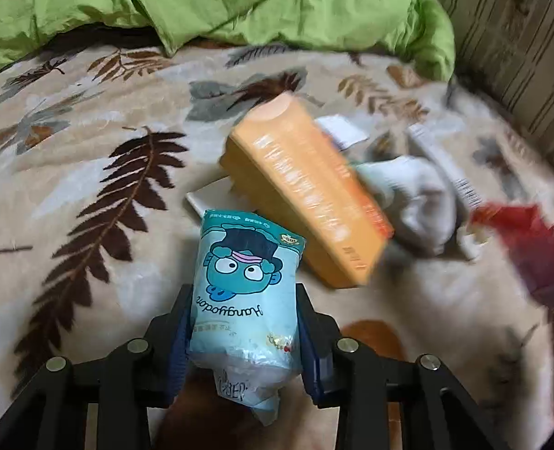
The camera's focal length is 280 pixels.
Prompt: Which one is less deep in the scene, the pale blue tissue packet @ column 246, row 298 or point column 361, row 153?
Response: The pale blue tissue packet @ column 246, row 298.

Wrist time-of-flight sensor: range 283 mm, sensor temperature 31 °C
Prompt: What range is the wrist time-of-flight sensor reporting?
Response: The wrist time-of-flight sensor is reporting a range of 283 mm.

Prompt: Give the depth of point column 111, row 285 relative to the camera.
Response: 128 millimeters.

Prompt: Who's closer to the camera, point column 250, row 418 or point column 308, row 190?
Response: Point column 250, row 418.

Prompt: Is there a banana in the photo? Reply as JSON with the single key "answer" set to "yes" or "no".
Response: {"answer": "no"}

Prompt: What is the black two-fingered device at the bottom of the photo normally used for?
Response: Gripping and picking up objects

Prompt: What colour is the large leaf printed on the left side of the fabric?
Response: The large printed leaf is dark brown.

